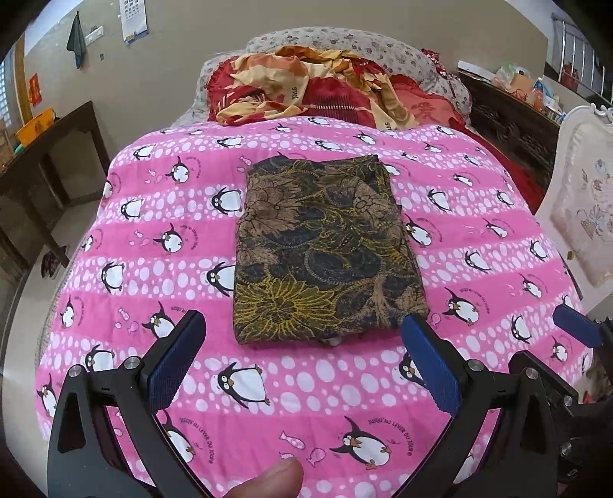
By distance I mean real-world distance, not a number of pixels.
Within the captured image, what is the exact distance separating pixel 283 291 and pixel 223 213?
0.187m

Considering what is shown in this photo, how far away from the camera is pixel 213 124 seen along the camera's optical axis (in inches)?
20.08

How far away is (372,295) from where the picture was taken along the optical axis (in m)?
0.233

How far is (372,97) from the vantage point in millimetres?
739

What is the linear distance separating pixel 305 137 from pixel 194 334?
43.8 cm

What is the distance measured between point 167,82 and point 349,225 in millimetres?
1422

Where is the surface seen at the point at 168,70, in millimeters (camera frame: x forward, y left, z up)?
(884, 768, 1030)

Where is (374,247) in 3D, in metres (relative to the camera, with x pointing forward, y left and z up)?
(0.272, -0.085, 0.003)

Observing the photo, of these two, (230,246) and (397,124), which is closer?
(230,246)

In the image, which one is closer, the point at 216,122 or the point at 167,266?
the point at 167,266

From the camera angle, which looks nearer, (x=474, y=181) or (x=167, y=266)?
(x=167, y=266)

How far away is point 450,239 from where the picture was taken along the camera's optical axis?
1.096ft

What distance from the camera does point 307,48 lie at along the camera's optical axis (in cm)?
67.7

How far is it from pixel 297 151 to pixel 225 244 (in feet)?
0.704

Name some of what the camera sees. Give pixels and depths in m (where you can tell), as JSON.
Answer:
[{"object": "cluttered dark cabinet", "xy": [513, 111]}, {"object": "white padded chair", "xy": [582, 199]}, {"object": "dark wooden table", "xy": [46, 161]}, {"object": "pink penguin bedspread", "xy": [153, 238], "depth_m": 0.317}]

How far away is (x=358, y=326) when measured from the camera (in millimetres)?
213

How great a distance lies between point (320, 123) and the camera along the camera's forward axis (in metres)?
0.509

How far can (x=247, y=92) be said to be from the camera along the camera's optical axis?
0.580 meters
